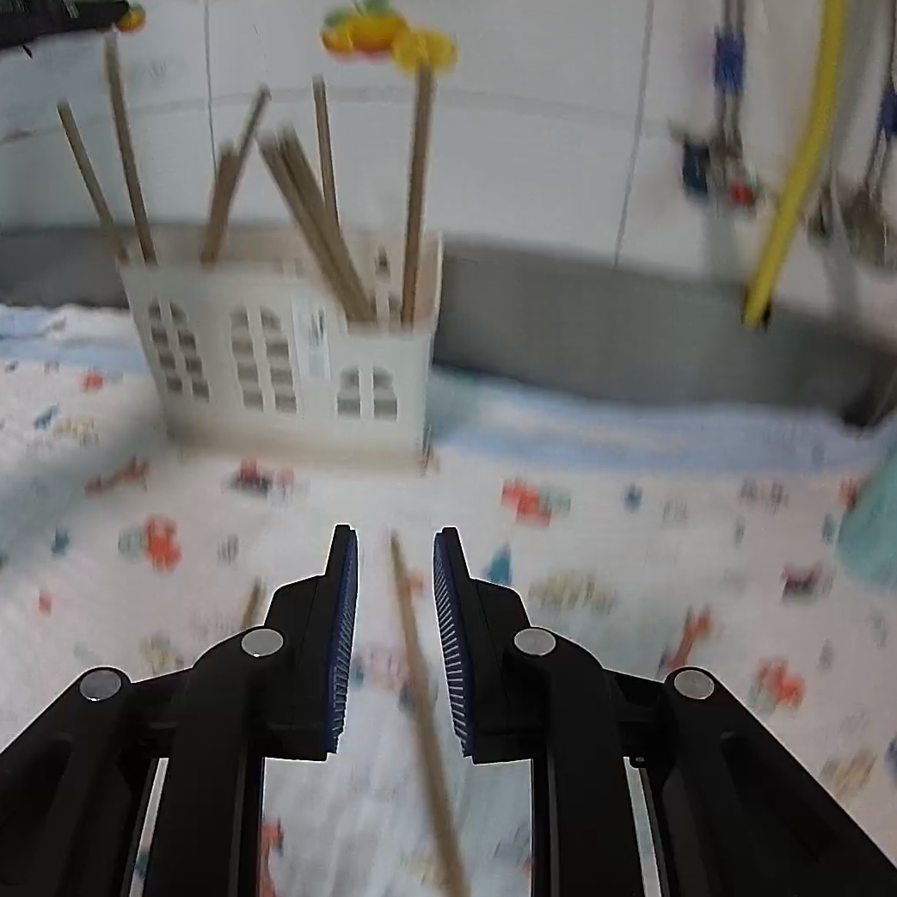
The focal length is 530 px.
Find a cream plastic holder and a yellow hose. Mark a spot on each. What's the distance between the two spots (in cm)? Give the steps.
Cream plastic holder: at (259, 363), depth ≈ 30.6 cm
Yellow hose: at (803, 164), depth ≈ 25.8 cm
Offset across the image ≈ 39.8 cm
Depth offset = 30.6 - 25.8 = 4.8 cm
Straight-line distance = √(offset across the image² + depth offset²) = √(39.8² + 4.8²) = 40.1 cm
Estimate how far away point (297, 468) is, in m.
0.349
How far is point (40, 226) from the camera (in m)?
0.472
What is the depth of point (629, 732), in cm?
6.2
